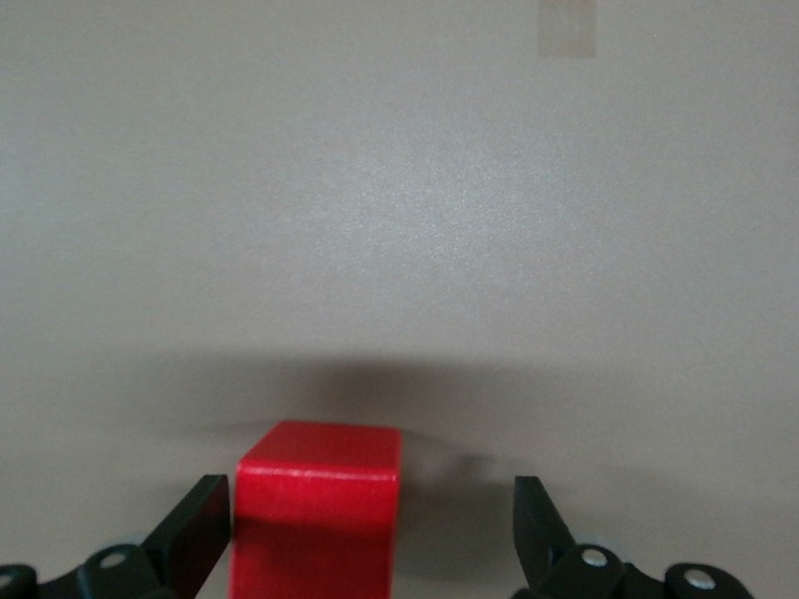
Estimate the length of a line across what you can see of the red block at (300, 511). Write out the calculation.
Actual size: about 4.8 cm
Opposite edges: (235, 508), (395, 517)
Apparent size = sqrt((395 - 235)^2 + (517 - 508)^2) = 160 px
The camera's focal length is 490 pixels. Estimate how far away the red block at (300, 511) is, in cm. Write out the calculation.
Distance = focal length * actual size / apparent size = 490 * 4.8 / 160 = 14.7 cm
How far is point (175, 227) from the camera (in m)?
0.186
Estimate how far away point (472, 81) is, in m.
0.185
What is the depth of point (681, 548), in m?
0.190
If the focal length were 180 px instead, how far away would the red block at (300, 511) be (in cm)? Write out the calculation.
Distance = focal length * actual size / apparent size = 180 * 4.8 / 160 = 5.4 cm
